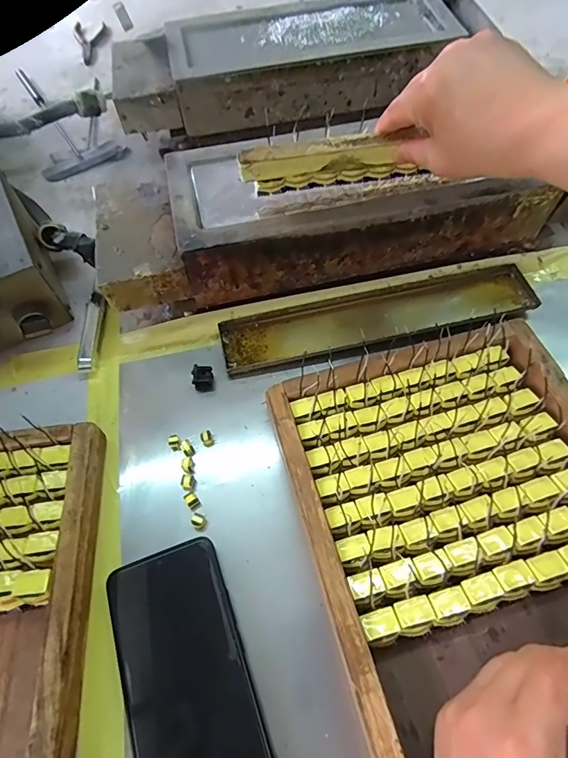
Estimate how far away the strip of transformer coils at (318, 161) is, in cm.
33.2
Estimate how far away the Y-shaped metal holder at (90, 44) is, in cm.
68.5
